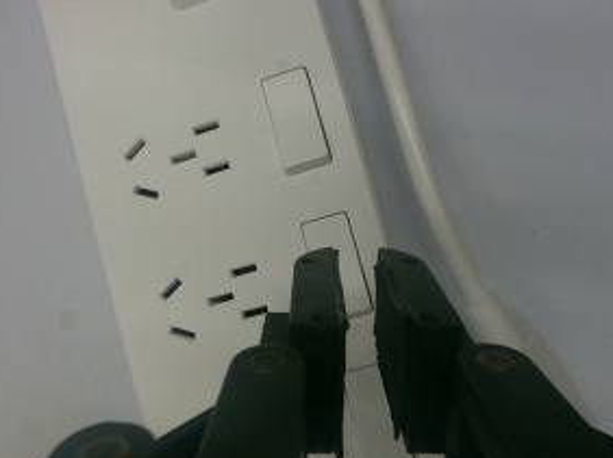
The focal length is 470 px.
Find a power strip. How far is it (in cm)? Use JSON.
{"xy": [224, 172], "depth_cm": 14.0}
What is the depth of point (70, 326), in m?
0.174
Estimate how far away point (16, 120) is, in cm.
17.7
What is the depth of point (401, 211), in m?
0.156
